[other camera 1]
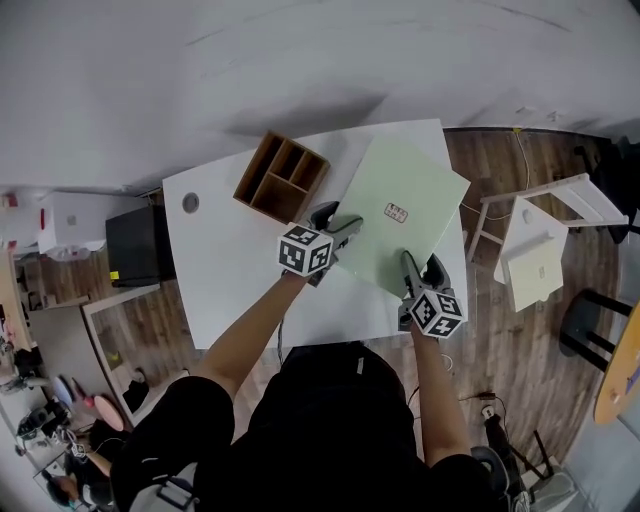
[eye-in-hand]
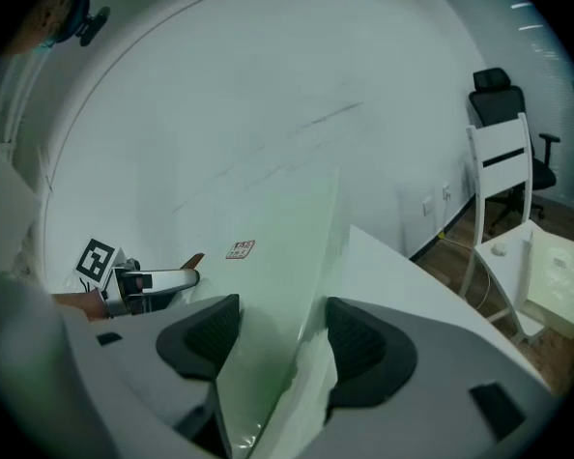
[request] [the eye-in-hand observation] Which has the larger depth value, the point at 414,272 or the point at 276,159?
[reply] Between the point at 414,272 and the point at 276,159, the more distant from the lens is the point at 276,159.
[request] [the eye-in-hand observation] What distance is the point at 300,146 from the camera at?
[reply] Seen from the camera, the point at 300,146 lies at a depth of 55.1 centimetres.
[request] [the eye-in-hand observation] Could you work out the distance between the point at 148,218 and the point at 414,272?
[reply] The distance separating the point at 148,218 and the point at 414,272 is roughly 98.0 centimetres.
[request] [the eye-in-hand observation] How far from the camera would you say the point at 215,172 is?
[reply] In camera coordinates, the point at 215,172 has a depth of 54.6 centimetres.
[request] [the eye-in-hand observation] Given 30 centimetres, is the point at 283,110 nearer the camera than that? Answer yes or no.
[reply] no
